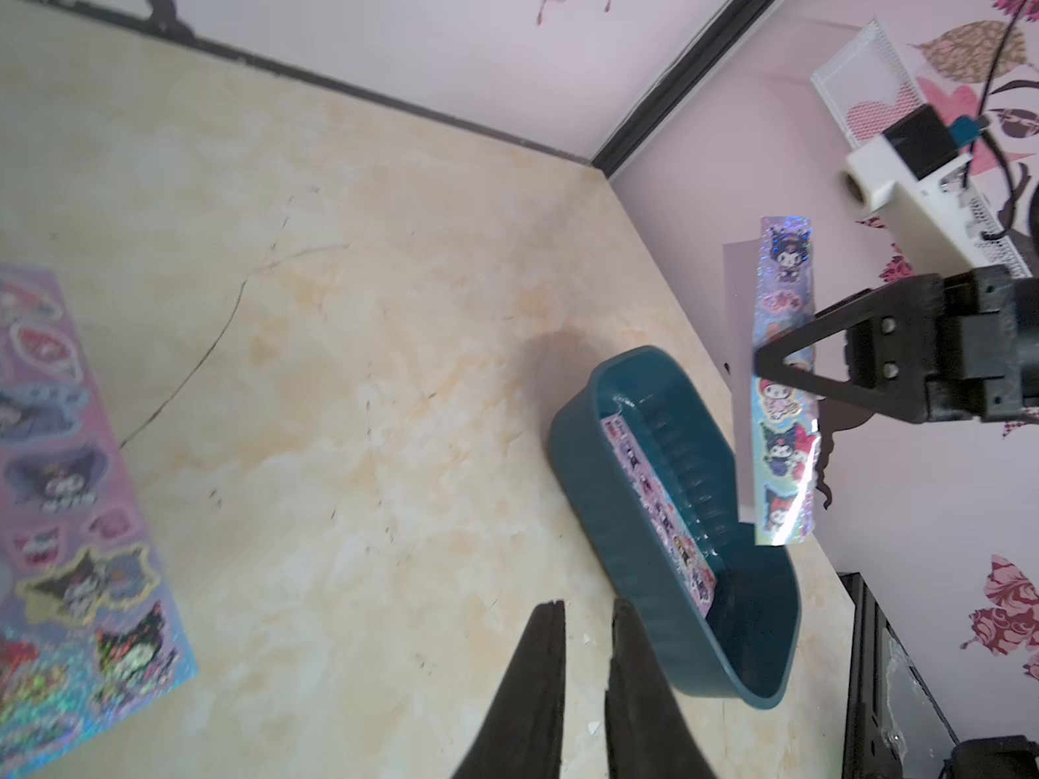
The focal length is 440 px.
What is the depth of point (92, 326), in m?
0.185
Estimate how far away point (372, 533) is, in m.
0.226
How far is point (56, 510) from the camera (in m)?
0.155
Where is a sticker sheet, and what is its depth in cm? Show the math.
Position in the image: (64, 636)
Edges: (69, 318), (69, 748)
Apparent span = 748 - 318 = 430 px
Real span ≈ 14.7 cm
Distance from the camera = focal length × real span / apparent span = 440 × 14.7 / 430 = 15.0 cm
